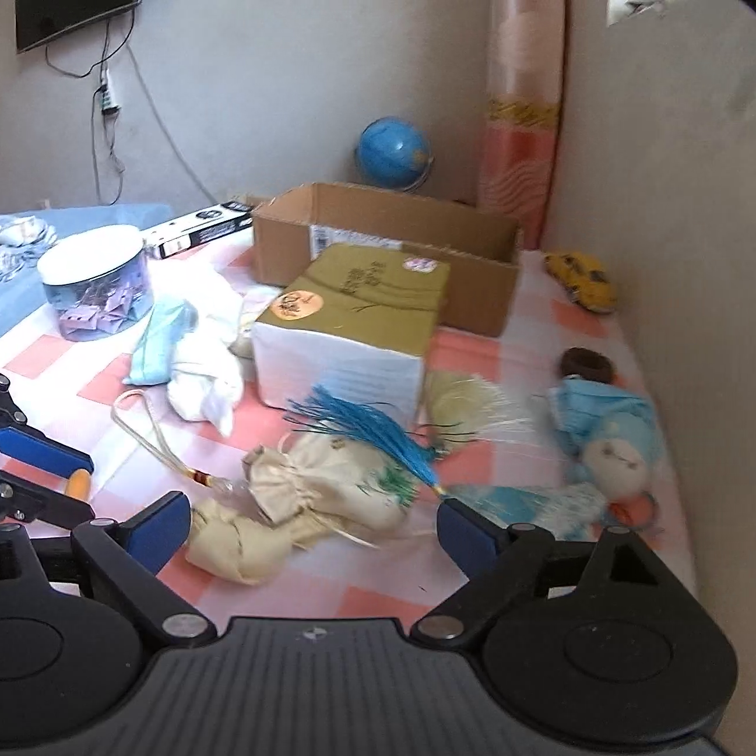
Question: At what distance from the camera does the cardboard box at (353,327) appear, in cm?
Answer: 22.4

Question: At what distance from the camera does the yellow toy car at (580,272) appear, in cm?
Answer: 37.4

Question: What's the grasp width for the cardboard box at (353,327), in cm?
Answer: 9.2

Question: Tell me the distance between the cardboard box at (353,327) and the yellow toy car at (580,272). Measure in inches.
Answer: 12.2

